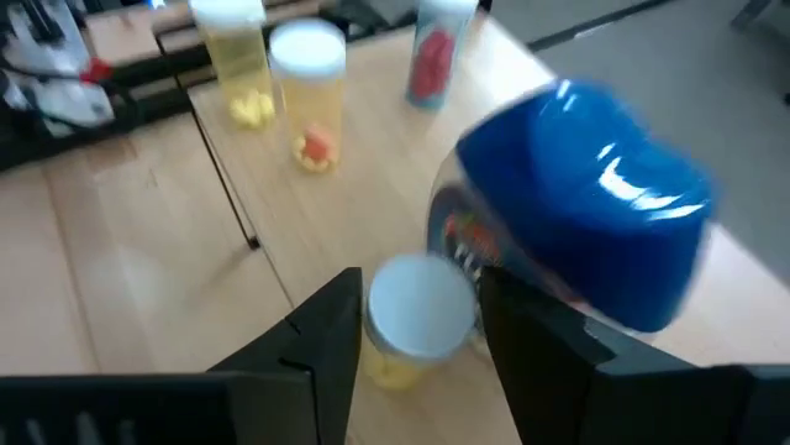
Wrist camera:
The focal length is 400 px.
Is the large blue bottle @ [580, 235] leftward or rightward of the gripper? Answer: right
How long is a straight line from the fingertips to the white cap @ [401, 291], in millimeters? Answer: 14 mm
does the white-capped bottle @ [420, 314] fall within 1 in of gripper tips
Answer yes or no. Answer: yes
